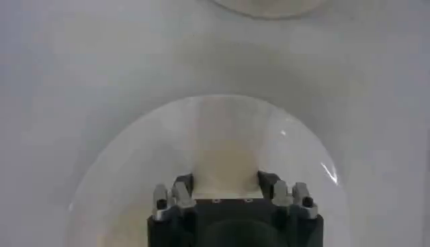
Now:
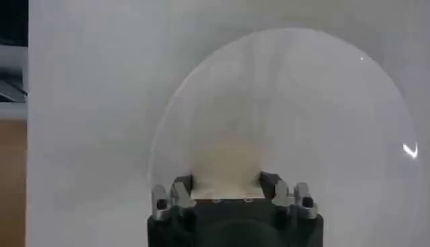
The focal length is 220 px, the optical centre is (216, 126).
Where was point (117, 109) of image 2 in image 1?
[45, 160]
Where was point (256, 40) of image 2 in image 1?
[191, 104]
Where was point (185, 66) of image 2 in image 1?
[121, 119]
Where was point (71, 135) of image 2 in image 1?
out of view
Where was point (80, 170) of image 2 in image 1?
out of view
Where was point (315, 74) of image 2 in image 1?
[252, 137]
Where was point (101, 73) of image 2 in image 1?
[31, 121]
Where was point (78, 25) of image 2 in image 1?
[11, 70]
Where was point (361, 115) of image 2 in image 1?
[297, 178]
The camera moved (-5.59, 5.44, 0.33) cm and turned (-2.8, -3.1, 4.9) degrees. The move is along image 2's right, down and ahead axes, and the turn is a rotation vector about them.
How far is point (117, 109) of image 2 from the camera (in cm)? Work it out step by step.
Same point in image 1: (45, 160)
Lens distortion: small
With the camera's turn undone = (45, 160) rotated by (2.8, 3.1, -4.9) degrees = (67, 161)
Parallax in y = 161 - 109 = 52 px
Pixels from centre = 161 - 126 = 35 px
Depth = (focal length * move down - pixels from centre * move ahead) / parallax = (220 * 5.44 - 35 * 0.33) / 52 = (1196.8 - 11.55) / 52 = 1185.25 / 52 = 22.8 cm
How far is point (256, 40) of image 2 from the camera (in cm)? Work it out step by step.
Same point in image 1: (191, 104)
Lens distortion: small
With the camera's turn undone = (191, 104) rotated by (2.8, 3.1, -4.9) degrees = (201, 95)
Parallax in x = 201 - 256 = -55 px
Pixels from centre = 201 - 216 = -15 px
Depth = (focal length * move right - pixels from centre * move ahead) / parallax = (220 * (-5.59) - (-15) * 0.33) / (-55) = (-1229.8 - (-4.95)) / (-55) = -1224.85 / (-55) = 22.3 cm
